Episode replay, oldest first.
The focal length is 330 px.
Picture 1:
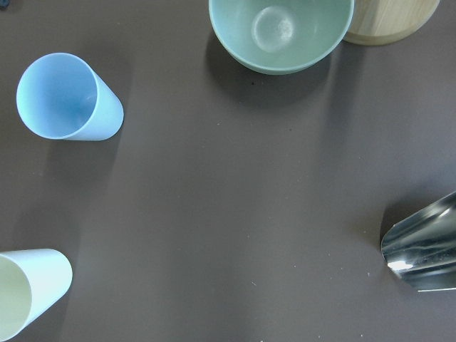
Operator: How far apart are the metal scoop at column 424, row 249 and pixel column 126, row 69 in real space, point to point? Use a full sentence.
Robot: From the metal scoop at column 424, row 249 to pixel column 126, row 69 it is 37.8 cm.
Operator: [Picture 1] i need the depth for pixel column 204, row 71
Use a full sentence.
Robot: The camera is separated from pixel column 204, row 71 by 37.6 cm.
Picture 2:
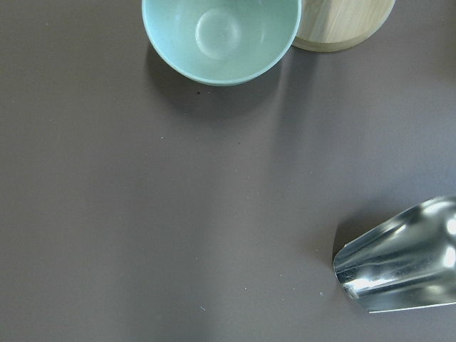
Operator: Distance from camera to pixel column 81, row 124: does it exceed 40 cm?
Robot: No
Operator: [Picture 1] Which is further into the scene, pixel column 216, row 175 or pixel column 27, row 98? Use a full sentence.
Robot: Between pixel column 216, row 175 and pixel column 27, row 98, the greater distance from the camera belongs to pixel column 216, row 175.
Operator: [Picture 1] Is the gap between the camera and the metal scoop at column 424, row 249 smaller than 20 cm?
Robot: No
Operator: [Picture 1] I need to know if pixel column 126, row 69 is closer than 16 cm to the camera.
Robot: No
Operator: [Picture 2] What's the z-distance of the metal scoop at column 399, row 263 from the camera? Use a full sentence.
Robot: The distance between the lens and the metal scoop at column 399, row 263 is 31.8 cm.
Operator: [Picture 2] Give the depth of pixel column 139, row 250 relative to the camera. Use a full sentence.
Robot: The camera sees pixel column 139, row 250 at a depth of 33.8 cm.
